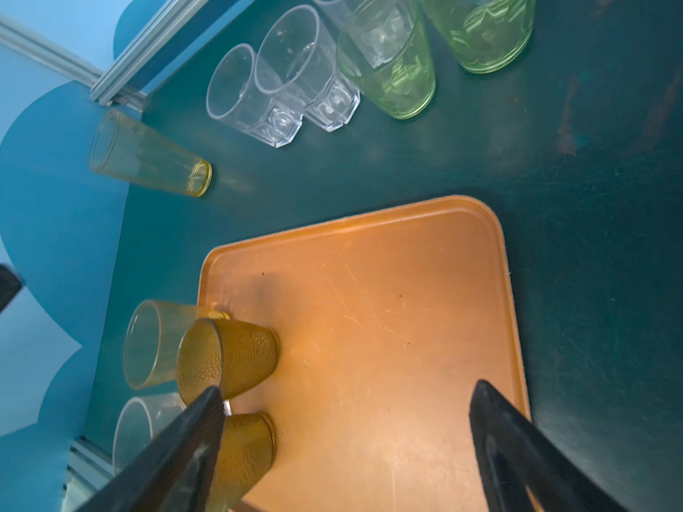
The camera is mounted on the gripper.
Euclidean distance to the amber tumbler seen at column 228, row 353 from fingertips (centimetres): 19.0
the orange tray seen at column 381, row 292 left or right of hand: right
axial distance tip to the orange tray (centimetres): 15.0
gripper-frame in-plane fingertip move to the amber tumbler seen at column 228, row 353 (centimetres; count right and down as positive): -9.5, 11.2
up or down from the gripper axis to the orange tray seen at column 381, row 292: down
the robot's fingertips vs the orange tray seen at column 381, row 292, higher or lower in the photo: lower
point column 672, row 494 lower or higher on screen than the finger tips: lower
